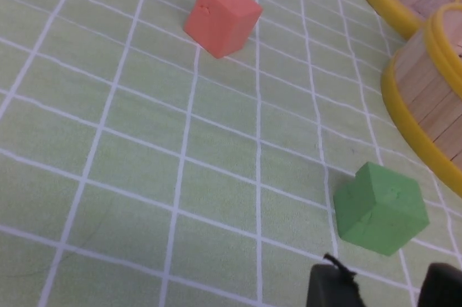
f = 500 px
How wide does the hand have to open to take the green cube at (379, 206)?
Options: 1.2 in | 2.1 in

2.1 in

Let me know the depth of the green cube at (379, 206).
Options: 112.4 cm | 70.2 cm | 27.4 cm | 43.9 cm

27.4 cm

